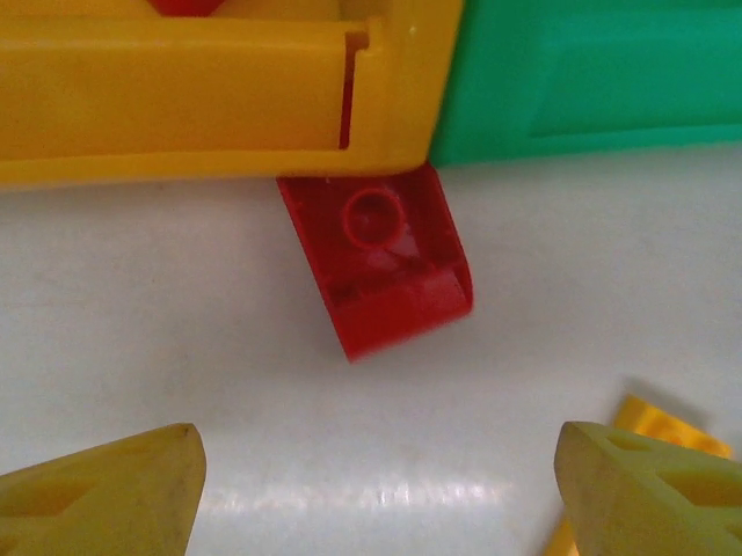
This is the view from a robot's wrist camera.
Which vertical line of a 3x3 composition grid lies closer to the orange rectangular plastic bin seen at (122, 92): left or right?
Left
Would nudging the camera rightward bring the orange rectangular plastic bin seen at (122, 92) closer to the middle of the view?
No
